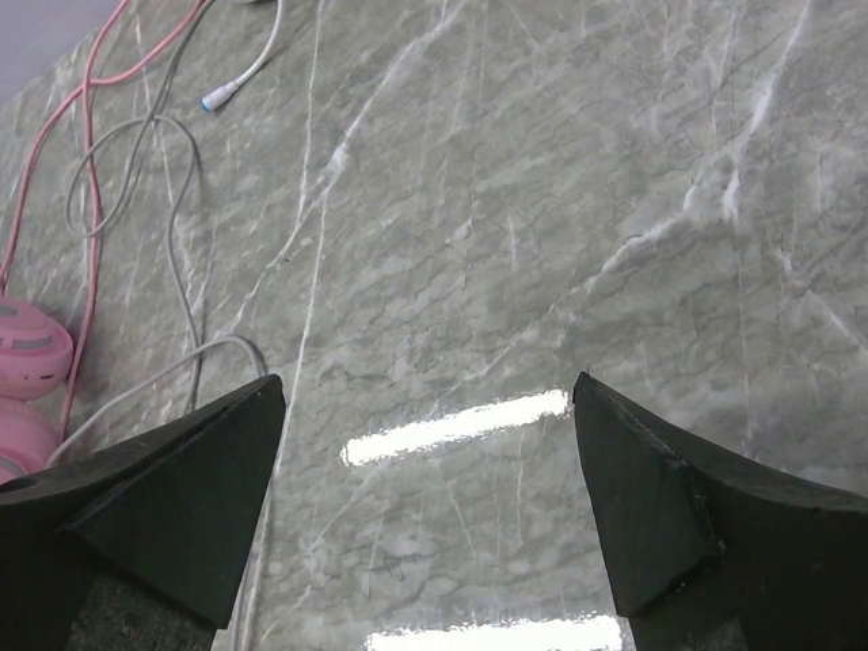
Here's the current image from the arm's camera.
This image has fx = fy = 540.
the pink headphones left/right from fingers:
29.2 centimeters left
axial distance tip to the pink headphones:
14.9 centimeters
